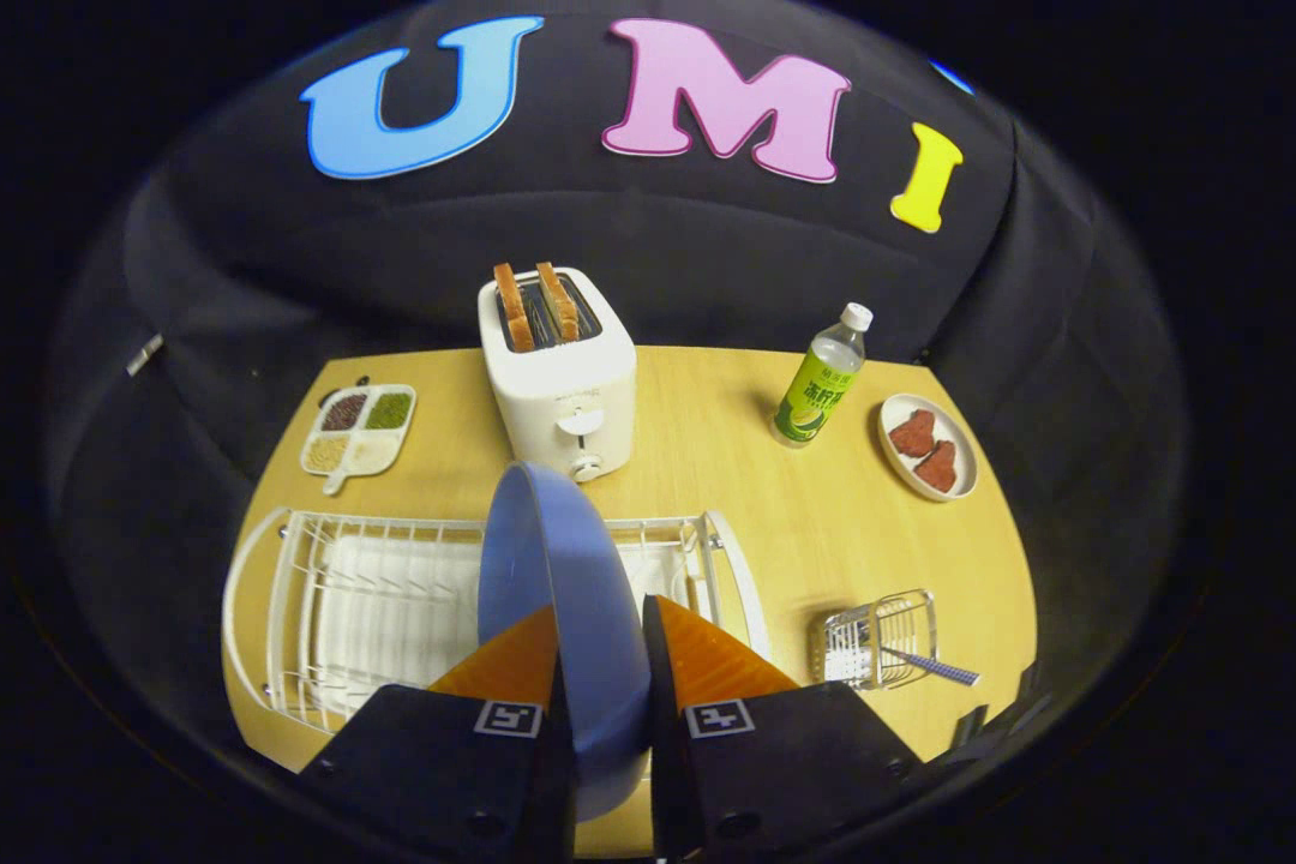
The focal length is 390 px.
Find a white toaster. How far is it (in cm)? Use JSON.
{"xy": [559, 378], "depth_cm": 29.6}
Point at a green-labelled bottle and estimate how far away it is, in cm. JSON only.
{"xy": [821, 382], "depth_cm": 37.2}
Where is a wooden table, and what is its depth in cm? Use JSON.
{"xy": [719, 480], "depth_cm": 42.8}
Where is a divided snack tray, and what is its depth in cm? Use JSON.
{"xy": [359, 430], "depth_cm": 43.4}
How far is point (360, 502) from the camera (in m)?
0.384
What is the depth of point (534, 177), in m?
0.374
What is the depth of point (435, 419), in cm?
46.7
